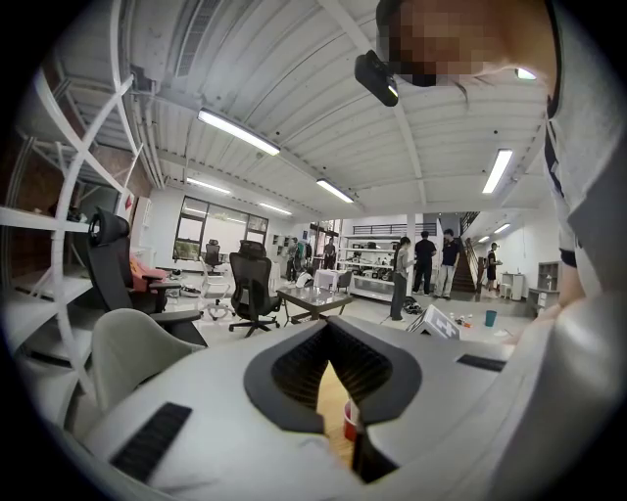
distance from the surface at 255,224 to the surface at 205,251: 1.8 m
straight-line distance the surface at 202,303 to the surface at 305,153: 3.0 m
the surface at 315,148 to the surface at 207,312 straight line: 3.0 m
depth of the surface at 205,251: 3.6 m
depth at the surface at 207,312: 1.6 m
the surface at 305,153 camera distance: 2.3 m
